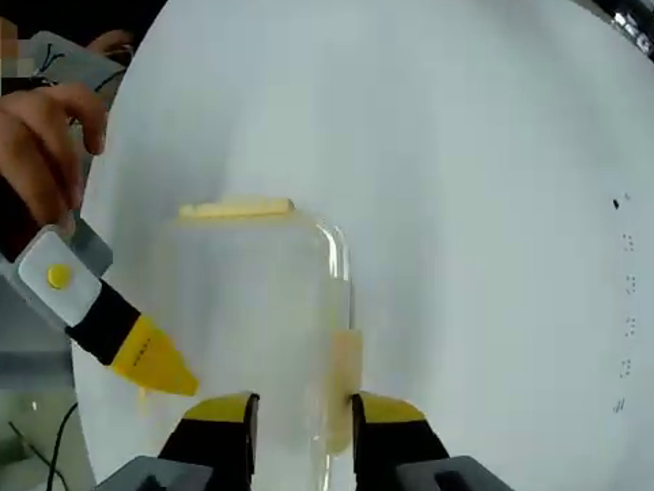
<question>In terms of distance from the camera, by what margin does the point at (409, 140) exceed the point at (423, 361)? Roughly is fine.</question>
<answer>31 millimetres.</answer>
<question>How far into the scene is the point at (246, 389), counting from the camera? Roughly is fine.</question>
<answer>185 millimetres.</answer>
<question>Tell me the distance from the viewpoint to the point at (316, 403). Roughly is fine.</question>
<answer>178 millimetres.</answer>
